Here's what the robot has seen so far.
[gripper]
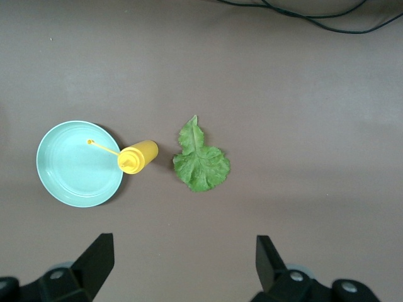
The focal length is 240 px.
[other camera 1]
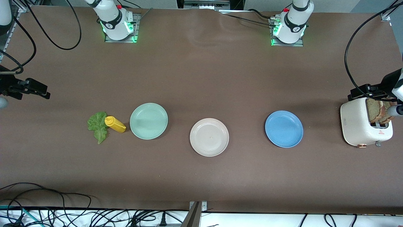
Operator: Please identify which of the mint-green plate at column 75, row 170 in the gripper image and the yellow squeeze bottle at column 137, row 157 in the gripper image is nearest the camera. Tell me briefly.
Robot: Going with the yellow squeeze bottle.
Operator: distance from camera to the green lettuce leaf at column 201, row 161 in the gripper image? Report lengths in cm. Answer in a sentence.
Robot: It's roughly 55.2 centimeters from the lens.
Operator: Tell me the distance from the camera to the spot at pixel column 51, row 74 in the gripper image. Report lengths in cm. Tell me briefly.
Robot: Roughly 54.3 centimeters.
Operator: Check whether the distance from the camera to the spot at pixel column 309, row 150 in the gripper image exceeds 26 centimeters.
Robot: yes
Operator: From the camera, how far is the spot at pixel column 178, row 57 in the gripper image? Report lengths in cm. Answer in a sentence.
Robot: The depth is 53.2 centimeters.
